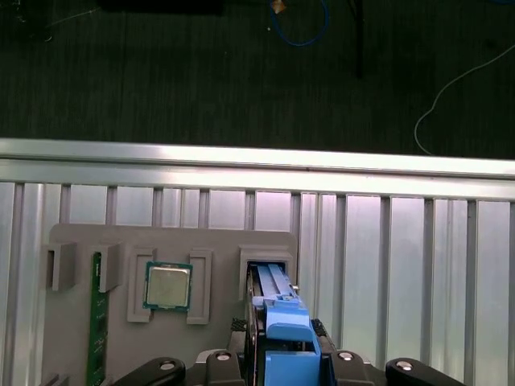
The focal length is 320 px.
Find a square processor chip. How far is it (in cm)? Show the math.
Pixel: (167, 287)
Endpoints: (165, 310), (169, 262)
Apparent size = √((169 − 165)² + (310 − 262)²) = 48 px
True size ≈ 3.7 cm
Depth = focal length × true size / apparent size = 320 × 3.7 / 48 = 24.7 cm
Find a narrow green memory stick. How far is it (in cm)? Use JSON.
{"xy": [99, 321], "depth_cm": 24.5}
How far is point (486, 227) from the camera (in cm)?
28.2
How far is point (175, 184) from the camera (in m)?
0.27
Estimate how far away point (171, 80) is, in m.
1.09
